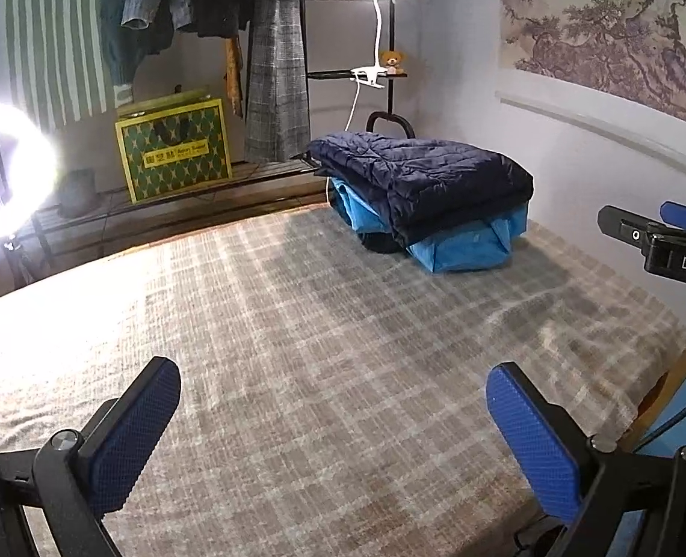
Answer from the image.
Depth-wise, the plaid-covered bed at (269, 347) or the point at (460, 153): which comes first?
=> The plaid-covered bed at (269, 347).
